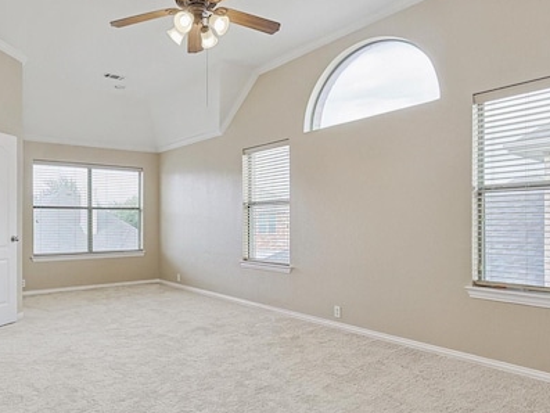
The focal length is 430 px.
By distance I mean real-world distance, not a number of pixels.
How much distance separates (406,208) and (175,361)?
8.31 feet

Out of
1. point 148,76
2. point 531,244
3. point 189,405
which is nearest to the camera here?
point 189,405

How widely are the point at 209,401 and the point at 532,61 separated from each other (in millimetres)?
3412

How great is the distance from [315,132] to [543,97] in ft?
7.31

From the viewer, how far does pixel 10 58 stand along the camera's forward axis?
15.7 ft

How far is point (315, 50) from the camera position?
5.12m

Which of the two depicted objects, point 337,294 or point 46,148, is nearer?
point 337,294

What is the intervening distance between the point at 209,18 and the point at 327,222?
2573 millimetres

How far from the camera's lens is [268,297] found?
226 inches

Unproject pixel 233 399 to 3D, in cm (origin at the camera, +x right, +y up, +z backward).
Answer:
(-29, -129, -285)

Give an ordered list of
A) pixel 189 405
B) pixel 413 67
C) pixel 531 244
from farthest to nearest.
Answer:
pixel 413 67, pixel 531 244, pixel 189 405

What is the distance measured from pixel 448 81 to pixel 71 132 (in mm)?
5709

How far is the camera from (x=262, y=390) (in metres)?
3.03

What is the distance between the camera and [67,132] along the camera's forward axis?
690cm

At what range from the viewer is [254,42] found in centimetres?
502

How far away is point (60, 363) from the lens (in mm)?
3419

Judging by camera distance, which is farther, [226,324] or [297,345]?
[226,324]

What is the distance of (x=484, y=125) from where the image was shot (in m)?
3.83

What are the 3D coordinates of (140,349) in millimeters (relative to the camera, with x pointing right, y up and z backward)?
(-1256, -1334, -3867)

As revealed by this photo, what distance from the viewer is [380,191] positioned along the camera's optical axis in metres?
4.48

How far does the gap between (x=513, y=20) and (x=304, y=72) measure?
7.25ft

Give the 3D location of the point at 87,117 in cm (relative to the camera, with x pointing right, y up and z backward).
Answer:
(-309, 147, -686)
